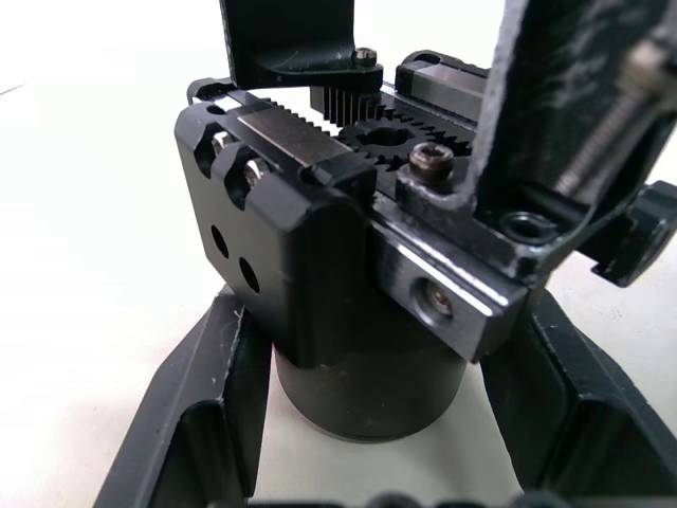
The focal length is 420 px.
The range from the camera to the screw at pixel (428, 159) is 6.2 centimeters.
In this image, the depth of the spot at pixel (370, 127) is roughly 7.3 centimeters.
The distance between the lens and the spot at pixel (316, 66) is 7.9 centimeters.
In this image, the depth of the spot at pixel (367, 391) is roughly 8.1 centimeters.
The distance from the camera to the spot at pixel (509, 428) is 7.5 centimeters.
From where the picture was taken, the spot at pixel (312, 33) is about 7.7 centimeters away.
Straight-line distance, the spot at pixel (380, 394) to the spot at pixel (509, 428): 2.4 centimeters.
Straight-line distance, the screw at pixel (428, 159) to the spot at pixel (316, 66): 3.3 centimeters.
